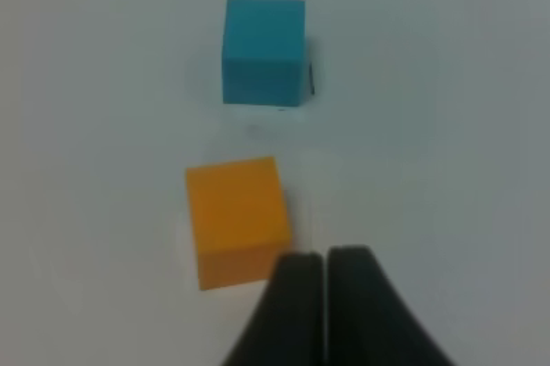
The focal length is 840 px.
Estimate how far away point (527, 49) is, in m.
0.477
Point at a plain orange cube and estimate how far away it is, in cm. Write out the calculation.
Pixel: (236, 197)
Edges: (230, 162), (248, 280)
Size in the image = √((248 − 230)² + (280 − 162)²) = 119 px
Real size ≈ 5.3 cm
Distance = focal length × real size ÷ size in the image = 840 × 5.3 ÷ 119 = 37.4 cm
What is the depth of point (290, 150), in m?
0.429
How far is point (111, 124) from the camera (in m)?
0.432
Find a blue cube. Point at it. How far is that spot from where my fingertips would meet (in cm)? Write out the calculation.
Where the fingertips would meet: pixel (307, 290), depth ≈ 12.0 cm
Blue cube: pixel (263, 43), depth ≈ 41.6 cm
Forward = object depth − fingertip depth = 41.6 − 12.0 = 29.6 cm
Right of the fingertips ≈ -1.5 cm
Down from the fingertips ≈ -4.8 cm
Total distance = √(forward² + right² + down²) = √(29.6² + (-1.5)² + (-4.8)²) = 30.0 cm
